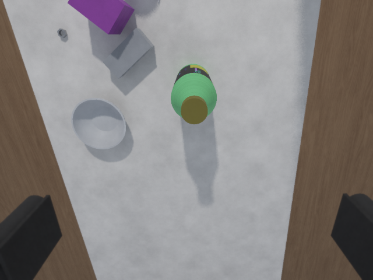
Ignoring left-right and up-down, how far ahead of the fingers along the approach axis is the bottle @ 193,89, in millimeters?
Around 206 millimeters to go.
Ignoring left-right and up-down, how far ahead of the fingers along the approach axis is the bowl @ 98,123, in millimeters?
Around 362 millimeters to go.
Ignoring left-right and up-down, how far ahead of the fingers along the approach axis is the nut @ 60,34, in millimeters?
Around 359 millimeters to go.
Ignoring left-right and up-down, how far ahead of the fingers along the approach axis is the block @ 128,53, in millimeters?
Around 333 millimeters to go.
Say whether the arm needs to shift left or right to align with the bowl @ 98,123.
left
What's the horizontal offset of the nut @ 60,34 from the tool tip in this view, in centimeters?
From here, 22.7 centimeters to the left.
